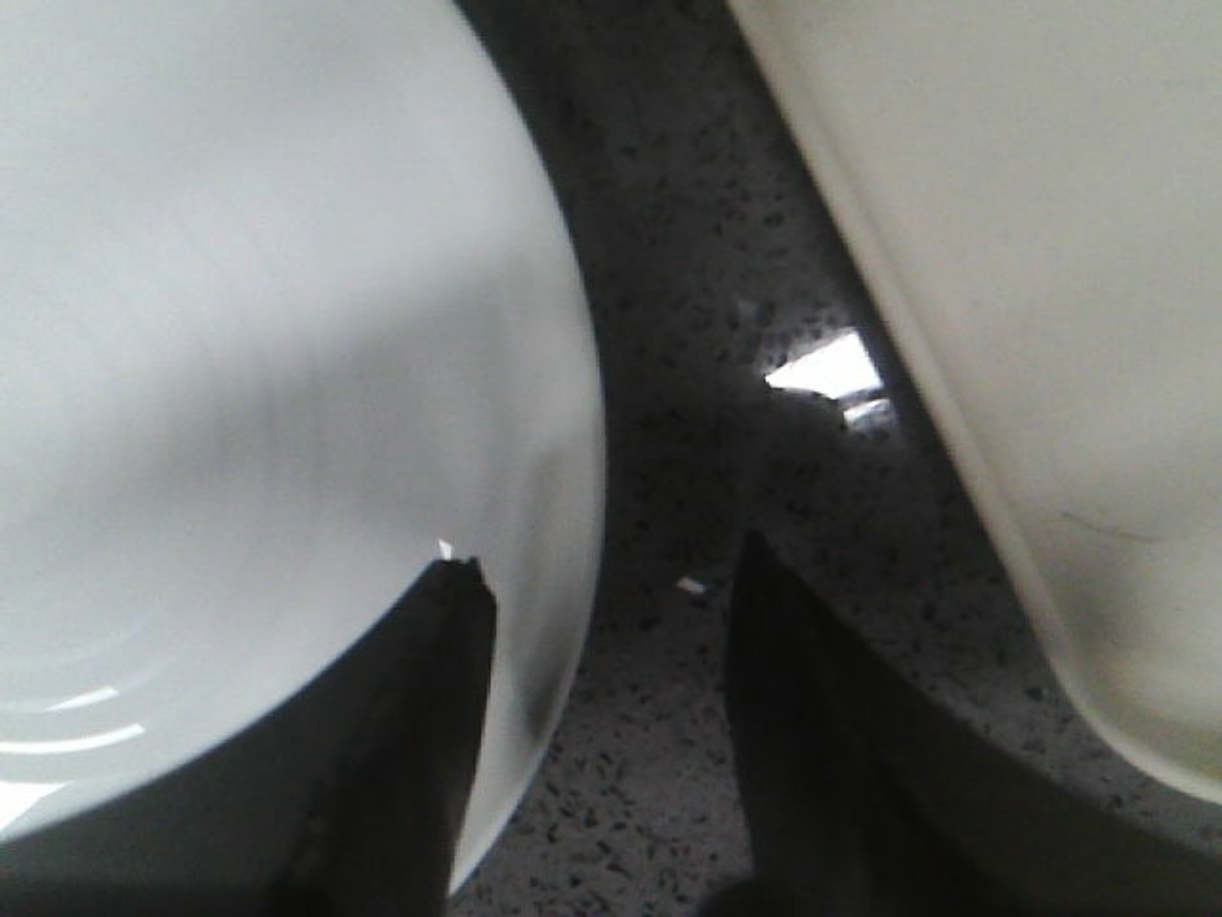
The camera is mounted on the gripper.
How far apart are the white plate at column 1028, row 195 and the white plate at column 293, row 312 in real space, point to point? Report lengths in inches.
4
